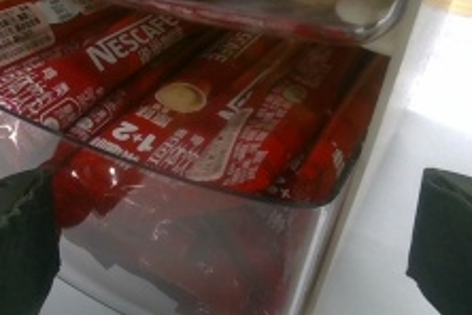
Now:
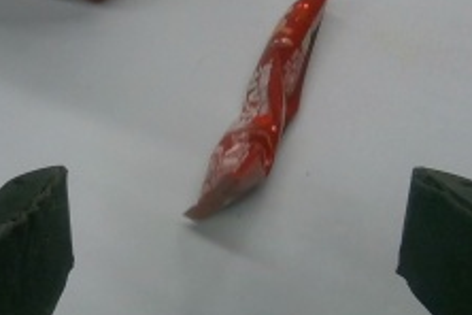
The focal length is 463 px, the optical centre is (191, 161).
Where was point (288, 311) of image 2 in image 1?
out of view
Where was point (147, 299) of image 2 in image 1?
out of view
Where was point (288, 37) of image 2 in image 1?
out of view
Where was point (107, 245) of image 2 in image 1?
out of view
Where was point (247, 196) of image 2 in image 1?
out of view
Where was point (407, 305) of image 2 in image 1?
out of view
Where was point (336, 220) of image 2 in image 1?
out of view
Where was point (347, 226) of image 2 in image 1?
out of view
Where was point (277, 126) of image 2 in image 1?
out of view
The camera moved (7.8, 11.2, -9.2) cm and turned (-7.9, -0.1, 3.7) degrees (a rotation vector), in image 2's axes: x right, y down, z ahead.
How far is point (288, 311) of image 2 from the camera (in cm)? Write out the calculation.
Match in image 1: out of view, so can't triangulate
Estimated depth ≈ 14.0 cm
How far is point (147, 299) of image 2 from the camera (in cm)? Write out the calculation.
Match in image 1: out of view, so can't triangulate
Estimated depth ≈ 14.3 cm
